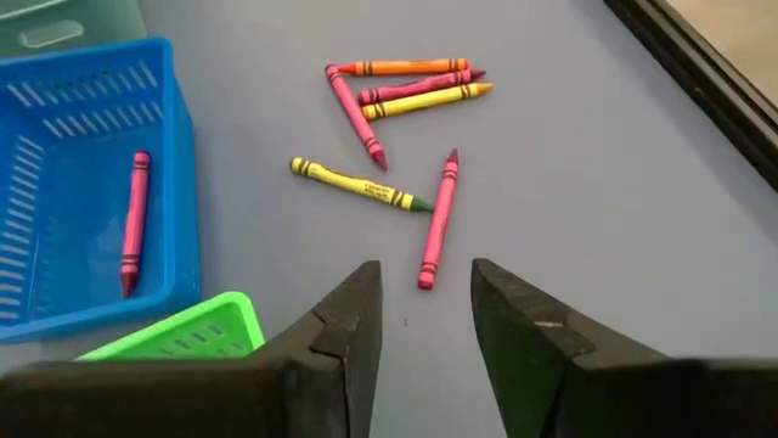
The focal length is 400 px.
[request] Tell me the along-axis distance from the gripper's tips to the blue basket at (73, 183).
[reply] 13.6cm.
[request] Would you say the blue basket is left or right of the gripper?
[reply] Left.
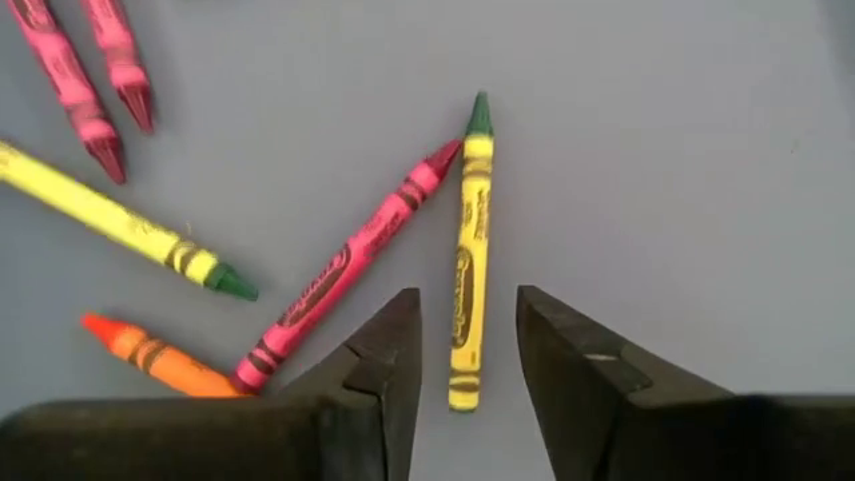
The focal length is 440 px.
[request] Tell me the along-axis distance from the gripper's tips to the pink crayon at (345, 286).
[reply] 1.3cm.
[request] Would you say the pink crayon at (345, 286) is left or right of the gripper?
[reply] Left.
